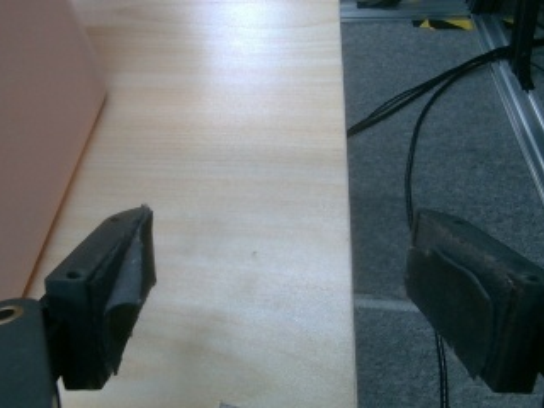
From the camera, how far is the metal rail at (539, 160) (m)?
It's 0.870m away.

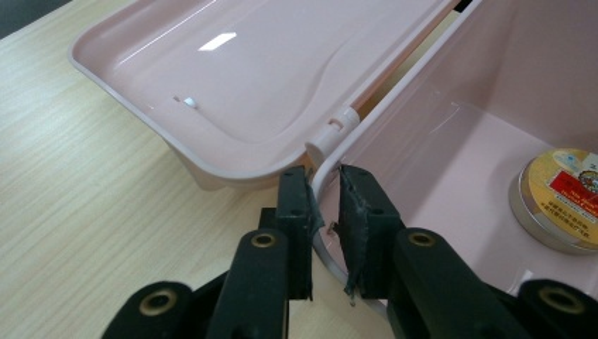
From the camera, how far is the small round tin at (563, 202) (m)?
It's 0.211m away.

